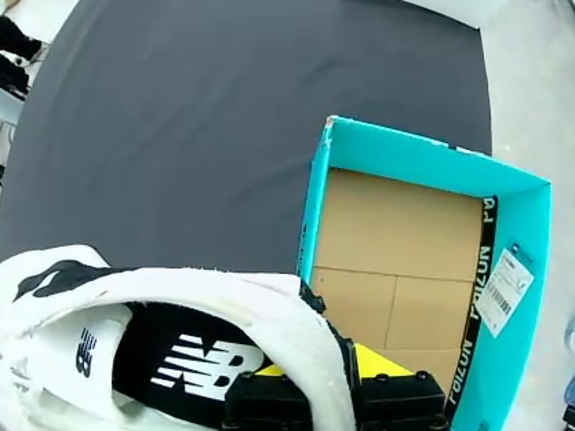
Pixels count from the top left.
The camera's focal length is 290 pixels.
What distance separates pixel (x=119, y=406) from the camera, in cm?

~9.6 cm

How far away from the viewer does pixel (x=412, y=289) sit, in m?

~0.385 m

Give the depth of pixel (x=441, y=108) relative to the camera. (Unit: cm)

~41.0 cm

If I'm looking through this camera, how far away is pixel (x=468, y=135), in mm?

~406 mm

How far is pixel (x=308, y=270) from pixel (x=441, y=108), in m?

~0.373 m

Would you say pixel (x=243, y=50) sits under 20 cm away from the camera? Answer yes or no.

no

